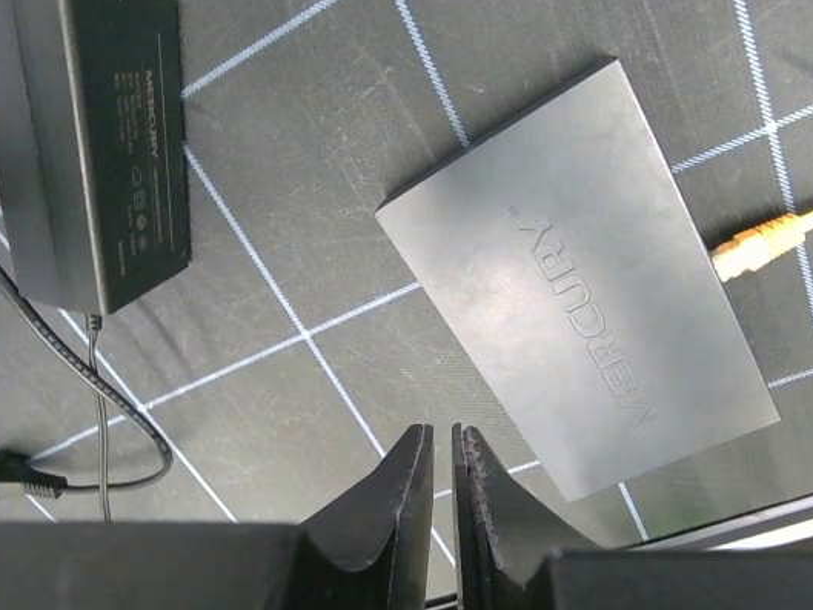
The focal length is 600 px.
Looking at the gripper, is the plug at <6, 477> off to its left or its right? Left!
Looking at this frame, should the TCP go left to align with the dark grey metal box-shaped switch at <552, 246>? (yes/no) no
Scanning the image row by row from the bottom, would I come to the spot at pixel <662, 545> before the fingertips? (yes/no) Yes.
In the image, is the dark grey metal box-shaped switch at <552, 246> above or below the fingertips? The dark grey metal box-shaped switch at <552, 246> appears above the fingertips in the image.
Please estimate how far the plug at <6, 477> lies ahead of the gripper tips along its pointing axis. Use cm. The plug at <6, 477>: 7.6 centimeters.
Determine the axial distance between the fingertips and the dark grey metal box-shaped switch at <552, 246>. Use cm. About 9.5 centimeters, forward only.
